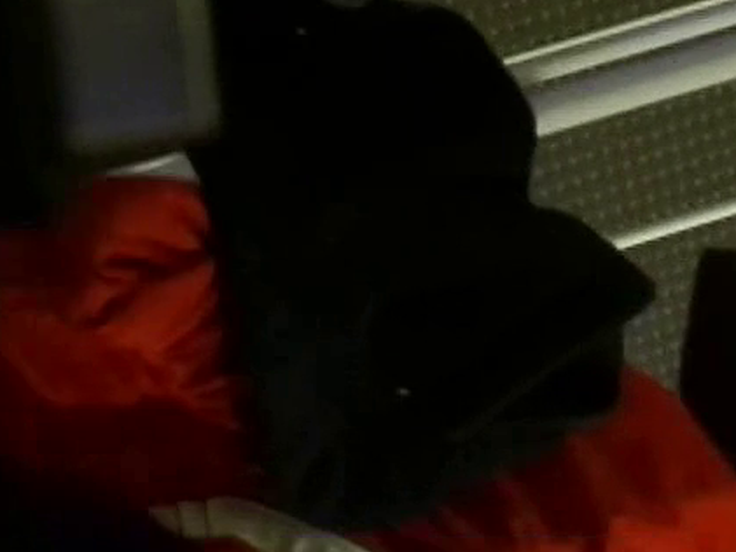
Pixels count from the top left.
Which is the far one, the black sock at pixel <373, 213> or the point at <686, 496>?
the point at <686, 496>

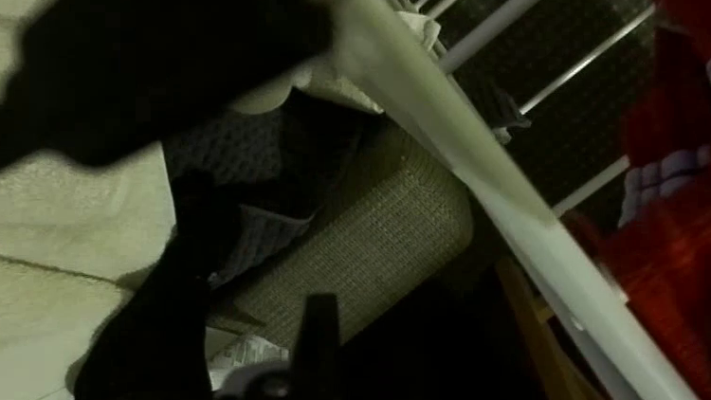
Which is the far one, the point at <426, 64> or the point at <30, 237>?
the point at <30, 237>

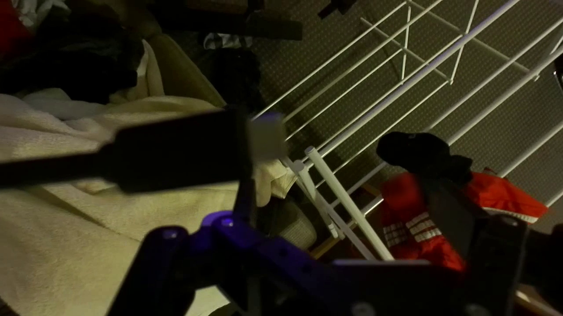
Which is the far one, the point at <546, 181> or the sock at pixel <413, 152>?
the point at <546, 181>

